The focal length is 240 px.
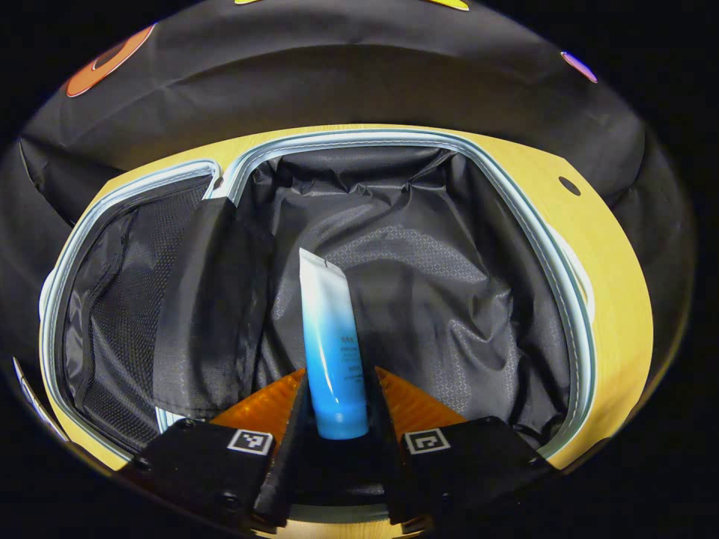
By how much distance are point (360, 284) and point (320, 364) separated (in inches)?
3.26

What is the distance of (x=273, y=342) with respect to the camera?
0.487 feet

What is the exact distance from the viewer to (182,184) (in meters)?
0.166

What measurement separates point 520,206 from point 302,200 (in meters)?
0.187

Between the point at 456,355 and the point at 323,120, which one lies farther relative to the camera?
the point at 323,120

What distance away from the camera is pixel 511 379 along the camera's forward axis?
0.128 m

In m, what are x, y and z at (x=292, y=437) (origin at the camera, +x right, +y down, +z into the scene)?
(-0.023, 0.069, 0.063)

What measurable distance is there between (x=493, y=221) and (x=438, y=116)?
0.291m

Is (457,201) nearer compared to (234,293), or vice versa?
(234,293)

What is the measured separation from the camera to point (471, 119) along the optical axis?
0.307m

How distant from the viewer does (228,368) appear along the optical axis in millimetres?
104

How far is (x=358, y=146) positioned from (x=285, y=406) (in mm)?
221

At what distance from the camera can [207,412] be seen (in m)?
0.075

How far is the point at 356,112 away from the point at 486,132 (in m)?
0.249

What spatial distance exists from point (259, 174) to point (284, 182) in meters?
0.032

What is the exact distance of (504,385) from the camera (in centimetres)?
12.8

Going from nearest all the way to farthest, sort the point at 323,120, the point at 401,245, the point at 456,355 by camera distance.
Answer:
1. the point at 456,355
2. the point at 401,245
3. the point at 323,120

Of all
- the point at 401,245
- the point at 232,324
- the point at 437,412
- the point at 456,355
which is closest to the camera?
the point at 437,412

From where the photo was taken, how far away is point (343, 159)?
194mm

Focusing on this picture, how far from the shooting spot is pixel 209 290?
10.6 centimetres

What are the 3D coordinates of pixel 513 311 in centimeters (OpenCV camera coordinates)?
(11.2, 3.3, 14.4)

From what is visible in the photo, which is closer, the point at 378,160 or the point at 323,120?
the point at 378,160

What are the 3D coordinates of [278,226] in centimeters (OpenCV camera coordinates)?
(-7.0, -4.3, 19.5)
